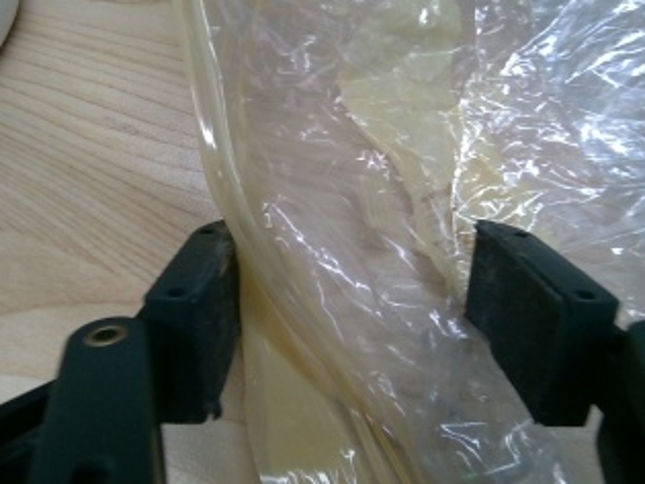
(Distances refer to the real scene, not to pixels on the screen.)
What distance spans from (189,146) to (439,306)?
8.3cm

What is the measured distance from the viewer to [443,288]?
9.3cm

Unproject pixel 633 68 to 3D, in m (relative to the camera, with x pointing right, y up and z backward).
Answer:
(0.088, 0.049, -0.125)

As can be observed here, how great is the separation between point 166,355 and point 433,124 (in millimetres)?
83

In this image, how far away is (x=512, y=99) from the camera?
0.390ft

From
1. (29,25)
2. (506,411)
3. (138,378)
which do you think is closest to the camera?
(138,378)

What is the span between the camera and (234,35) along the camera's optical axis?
0.13m

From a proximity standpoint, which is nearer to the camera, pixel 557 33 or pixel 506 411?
pixel 506 411

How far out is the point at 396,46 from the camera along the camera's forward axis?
126mm

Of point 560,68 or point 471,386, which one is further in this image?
point 560,68

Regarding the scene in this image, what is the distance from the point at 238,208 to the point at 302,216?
14 millimetres

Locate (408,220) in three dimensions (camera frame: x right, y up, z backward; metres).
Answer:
(0.019, 0.005, -0.099)

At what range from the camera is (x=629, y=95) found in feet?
0.40

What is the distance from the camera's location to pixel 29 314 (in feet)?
0.36

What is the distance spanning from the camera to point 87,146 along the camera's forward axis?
13.0cm

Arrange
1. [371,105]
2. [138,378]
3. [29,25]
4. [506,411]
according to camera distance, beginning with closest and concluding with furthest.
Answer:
[138,378]
[506,411]
[371,105]
[29,25]

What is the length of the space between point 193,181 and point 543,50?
107mm

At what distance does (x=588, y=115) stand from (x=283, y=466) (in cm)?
11.2

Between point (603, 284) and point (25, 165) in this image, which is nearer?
point (603, 284)

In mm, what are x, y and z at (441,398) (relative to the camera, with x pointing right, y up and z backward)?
(22, -29, -83)

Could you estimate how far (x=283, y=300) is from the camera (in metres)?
0.09

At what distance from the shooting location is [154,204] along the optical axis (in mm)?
122
